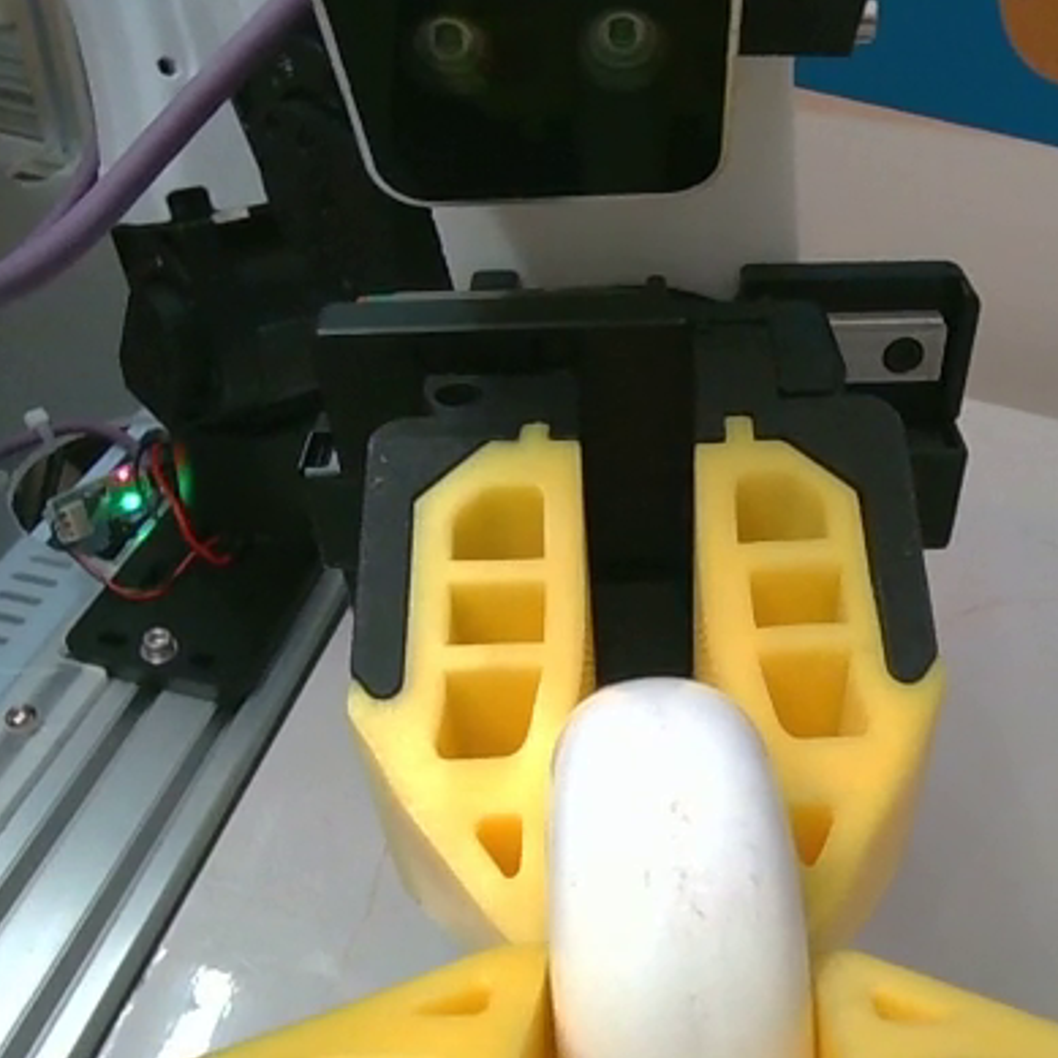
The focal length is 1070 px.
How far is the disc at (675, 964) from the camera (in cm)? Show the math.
True size ≈ 2.0 cm
Edge pixels: (549, 972), (813, 957)
Apparent size = √((813 − 549)² + (972 − 957)²) = 264 px
Distance from the camera = focal length × true size / apparent size = 1070 × 2.0 / 264 = 8.1 cm
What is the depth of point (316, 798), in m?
0.370
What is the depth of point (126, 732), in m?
0.377
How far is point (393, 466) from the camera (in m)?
0.129
